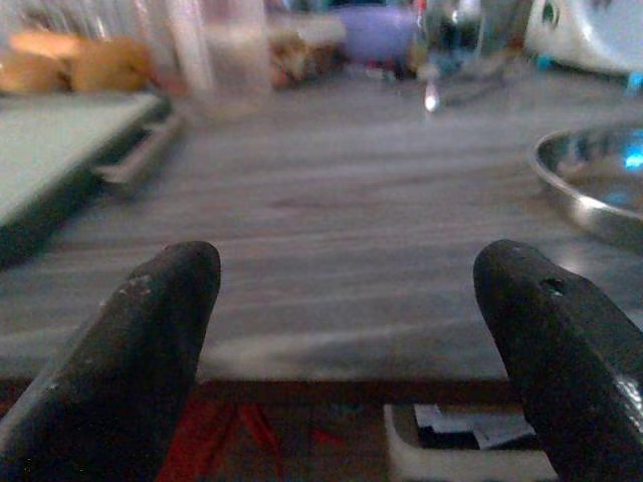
the surface at <29, 322> range from camera (inches):
6
the surface at <205, 198> range from camera (inches):
10
the surface at <108, 131> range from camera (inches):
12
the surface at <415, 257> range from camera (inches):
7
the surface at <547, 233> range from camera (inches):
8
the surface at <245, 44> range from camera (inches):
14
camera-to-surface at <372, 199> distance (inches):
9
